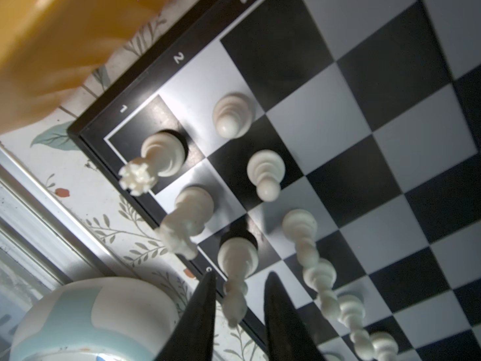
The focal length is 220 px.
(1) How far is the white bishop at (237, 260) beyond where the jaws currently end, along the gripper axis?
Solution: About 0.009 m.
